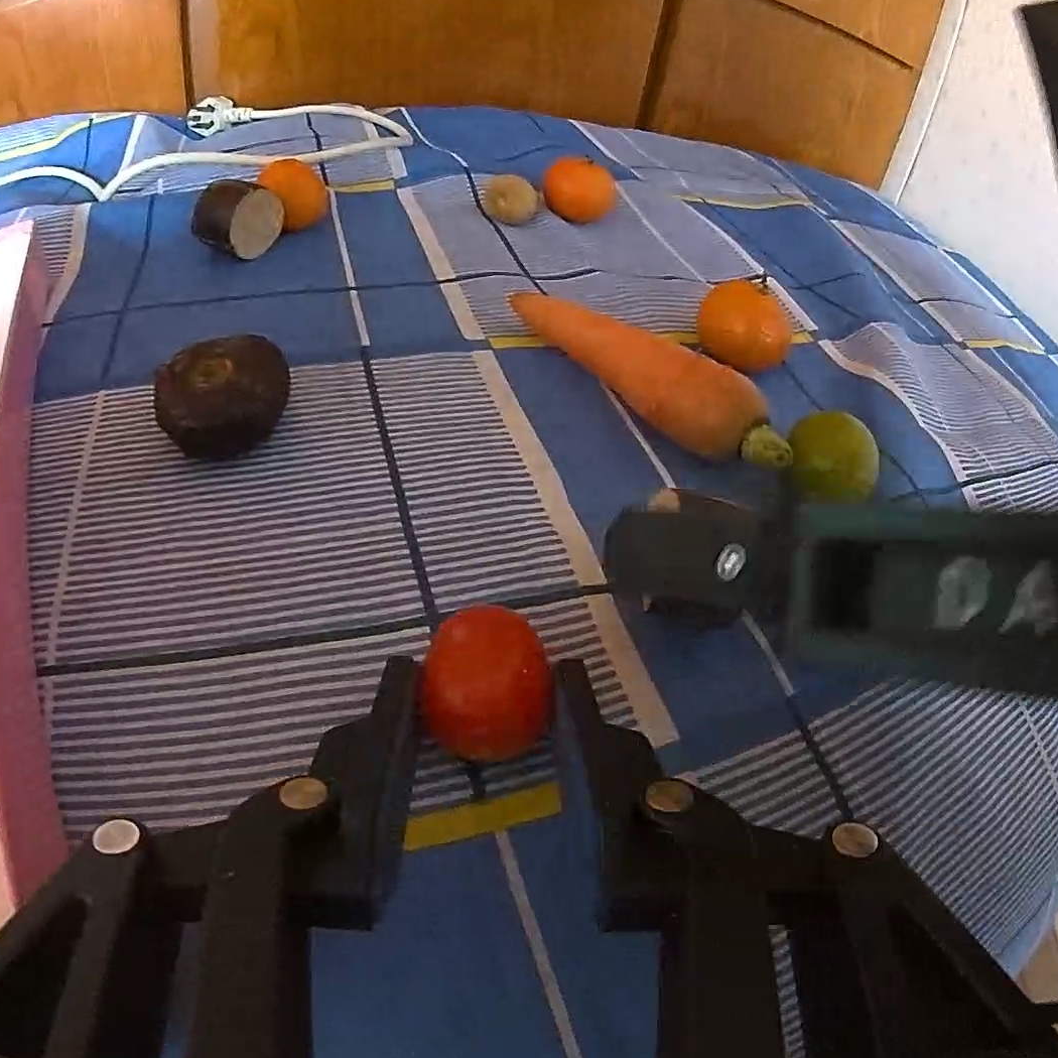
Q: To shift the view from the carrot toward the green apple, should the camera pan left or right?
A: right
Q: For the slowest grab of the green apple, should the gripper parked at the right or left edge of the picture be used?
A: left
